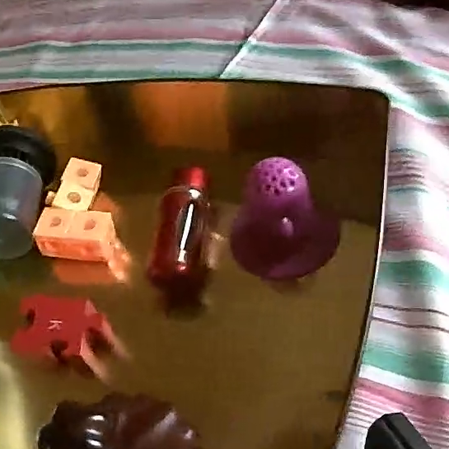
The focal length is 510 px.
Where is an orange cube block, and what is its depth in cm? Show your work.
Position in the image: (79, 236)
Edge pixels: (34, 231), (116, 238)
Span in the image = √((116 - 34)² + (238 - 231)²) = 82 px
True span ≈ 4.4 cm
Depth = focal length · true span / span in the image = 510 · 4.4 / 82 = 27.4 cm
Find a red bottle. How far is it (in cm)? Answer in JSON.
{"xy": [180, 269], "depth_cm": 23.5}
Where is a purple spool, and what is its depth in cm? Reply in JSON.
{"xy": [285, 236], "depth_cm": 23.1}
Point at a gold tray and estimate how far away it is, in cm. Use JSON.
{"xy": [262, 370], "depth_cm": 21.6}
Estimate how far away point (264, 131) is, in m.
0.276
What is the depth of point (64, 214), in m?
0.269
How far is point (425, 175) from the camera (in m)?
0.247
